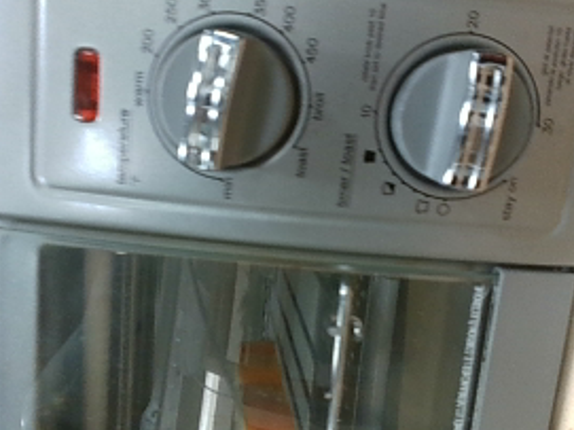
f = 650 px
Operator: How far from the camera would you say the point at (498, 140) is? Round it.
Robot: 17 cm
Operator: Tell me the distance from the viewpoint to the point at (246, 134). Round it.
Robot: 17 cm
Operator: Distance of the point at (395, 242) from the lens? Round it.
Robot: 18 cm
Operator: I'd like the distance from the camera to the point at (51, 301). Round it.
Robot: 20 cm
Operator: What's the distance to the point at (259, 274) from the camera position? Round it.
Robot: 19 cm
Operator: Find the distance between the point at (111, 422) and the point at (395, 242). Round it.
Robot: 11 cm
Operator: Camera distance of the point at (539, 295)? Round it.
Robot: 19 cm
Operator: Give the depth of the point at (111, 422) relative to the camera. Round it.
Robot: 21 cm
